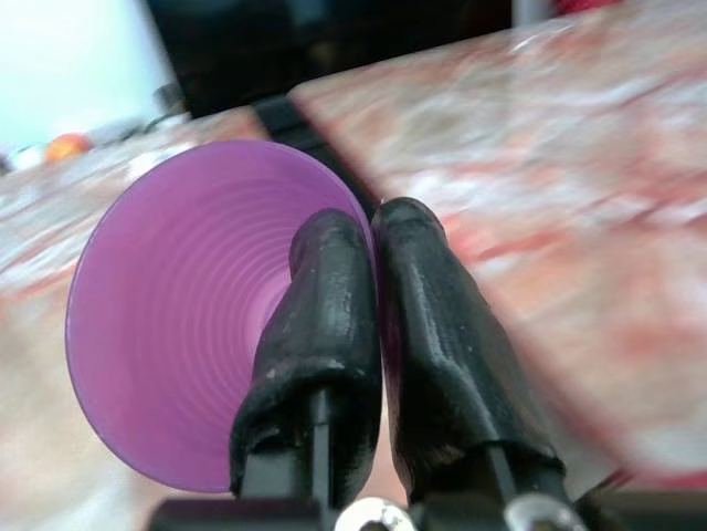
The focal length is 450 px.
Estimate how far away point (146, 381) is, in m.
0.110
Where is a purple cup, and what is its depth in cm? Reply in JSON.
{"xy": [182, 276], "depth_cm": 12.9}
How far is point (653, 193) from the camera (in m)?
0.325
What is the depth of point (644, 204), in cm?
31.5
